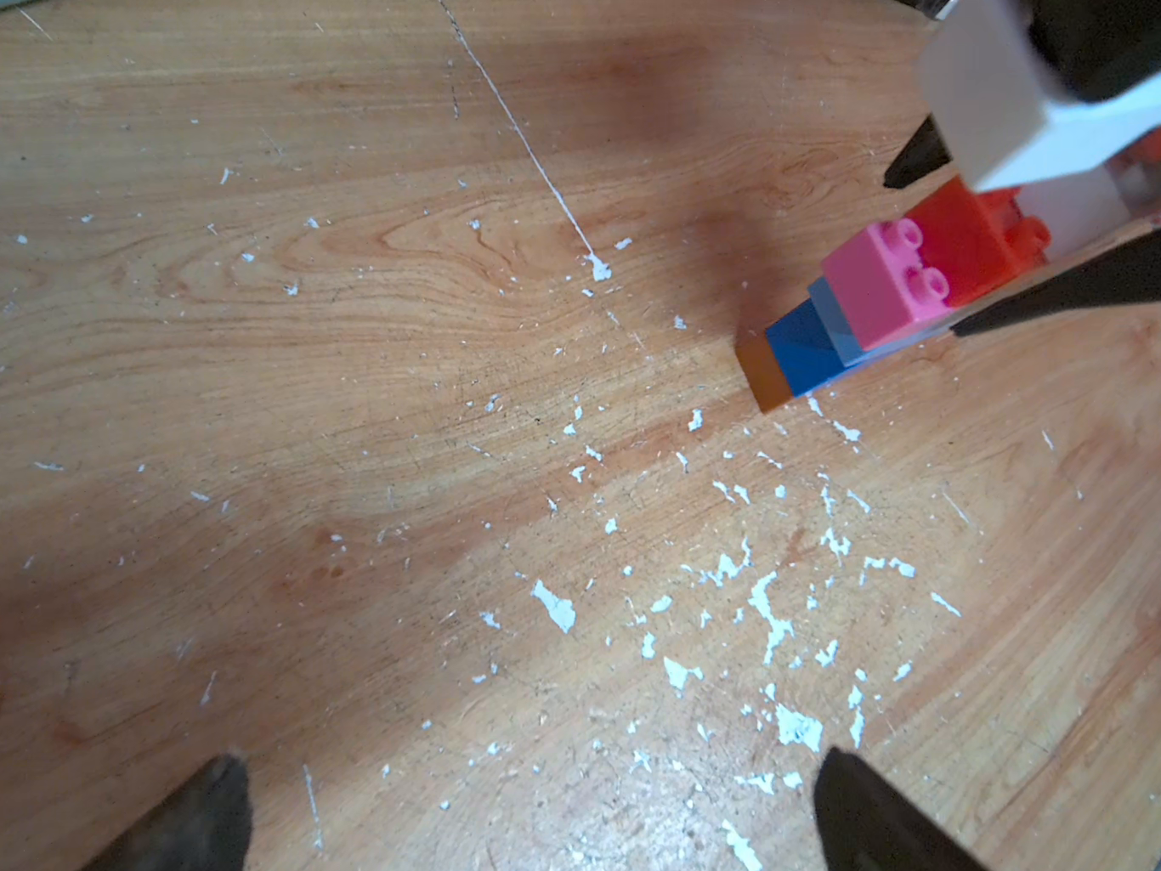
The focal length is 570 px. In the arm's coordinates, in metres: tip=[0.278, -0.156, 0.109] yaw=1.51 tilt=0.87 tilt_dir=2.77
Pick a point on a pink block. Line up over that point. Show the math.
Pink block: pixel (878, 285)
Going straight down, the gripper lands at: (422, 733)
Error right in the image: about 0.121 m
Error up in the image: about 0.126 m
Image right, in the arm's axes = (cos(yaw), sin(yaw)) = (cos(1.51), sin(1.51)) = (0.061, 0.998)
Image up, in the arm's axes = (-sin(yaw), cos(yaw)) = (-0.998, 0.061)
Move = error right * image right + error up * image up = 0.121 * (0.061, 0.998) + 0.126 * (-0.998, 0.061) = (-0.118, 0.128) m
Target = tip + move = (0.278, -0.156) + (-0.118, 0.128) = (0.160, -0.028) m
Length of the move = sqrt((-0.118)^2 + 0.128^2) = 0.174 m
Lined up already (within 0.02 m)? 0.174 >= 0.02, so no
